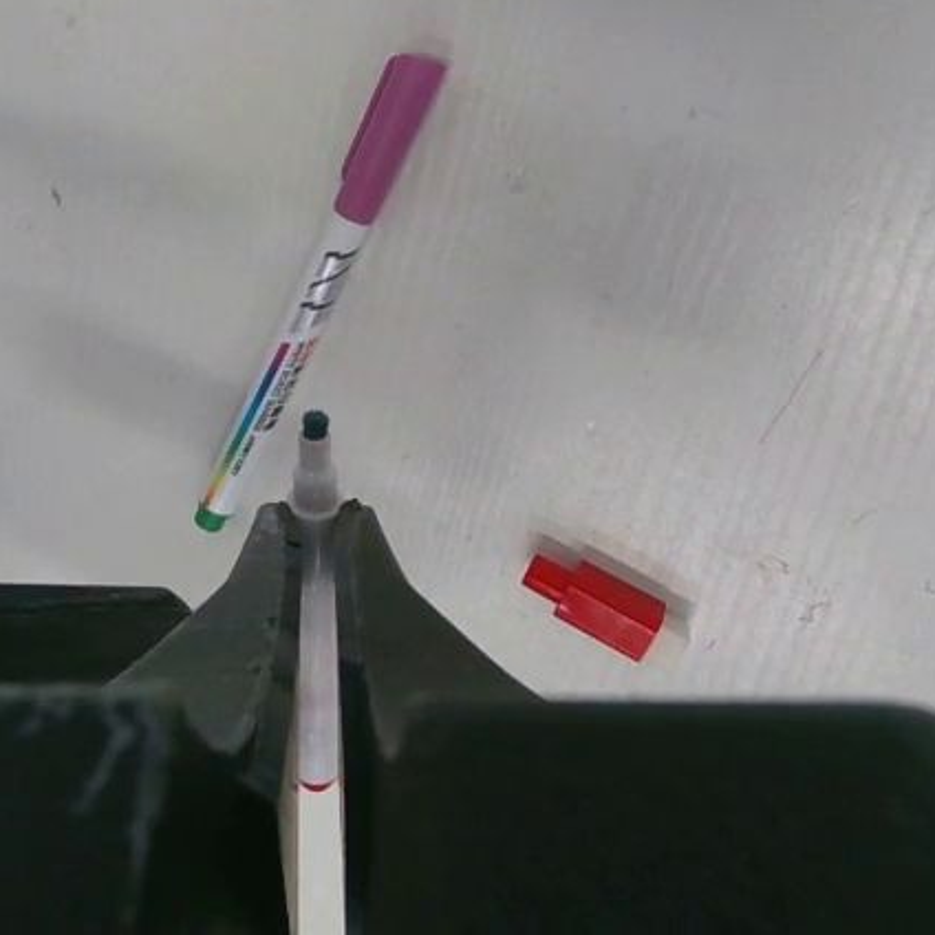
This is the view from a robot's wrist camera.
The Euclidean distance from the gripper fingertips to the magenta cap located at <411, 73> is 5 in.
